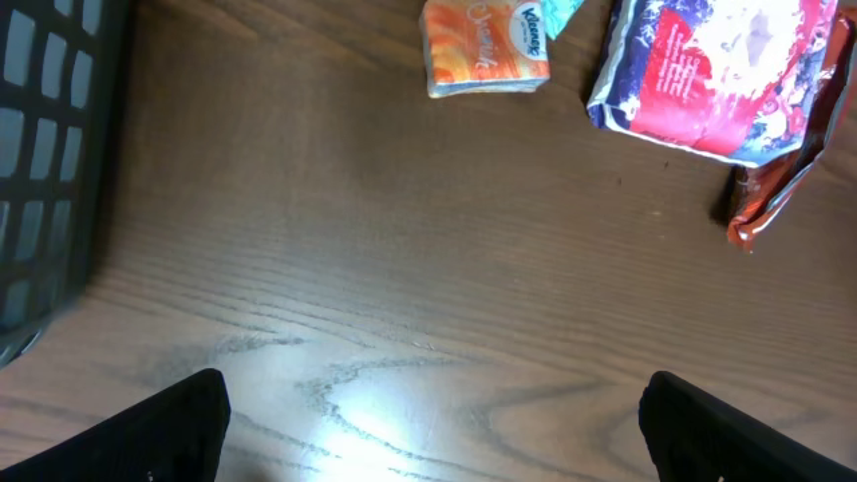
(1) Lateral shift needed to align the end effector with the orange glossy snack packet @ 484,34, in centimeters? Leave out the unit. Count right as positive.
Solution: +3
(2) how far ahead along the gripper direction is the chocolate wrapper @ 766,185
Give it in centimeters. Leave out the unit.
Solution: 21
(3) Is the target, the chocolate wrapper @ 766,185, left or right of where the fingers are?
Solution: right
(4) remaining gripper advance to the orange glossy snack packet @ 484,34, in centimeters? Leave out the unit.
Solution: 21
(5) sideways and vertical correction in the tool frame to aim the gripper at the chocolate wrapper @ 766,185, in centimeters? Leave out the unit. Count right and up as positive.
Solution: (+23, -2)
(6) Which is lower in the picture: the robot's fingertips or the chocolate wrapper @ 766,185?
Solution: the robot's fingertips
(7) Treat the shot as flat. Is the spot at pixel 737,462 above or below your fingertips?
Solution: below
